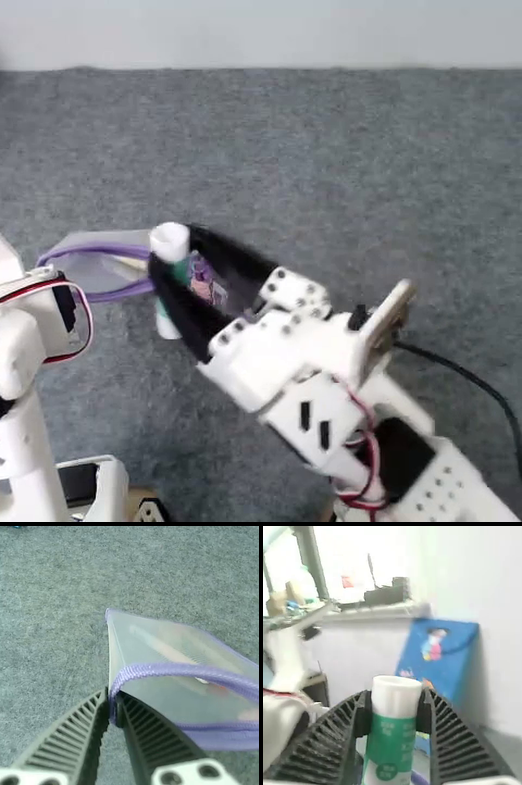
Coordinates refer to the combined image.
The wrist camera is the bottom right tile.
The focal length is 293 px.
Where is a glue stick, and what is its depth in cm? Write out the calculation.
Pixel: (391, 738)
Edges: (368, 734), (414, 740)
Size in the image = sqrt((414 - 368)^2 + (740 - 734)^2) = 46 px
Real size: about 1.8 cm
Distance from the camera = focal length * real size / size in the image = 293 * 1.8 / 46 = 11.5 cm
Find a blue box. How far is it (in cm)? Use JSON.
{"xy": [442, 663], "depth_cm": 60.6}
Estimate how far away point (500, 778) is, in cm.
7.6
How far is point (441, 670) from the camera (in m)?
0.602
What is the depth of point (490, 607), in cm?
55.6
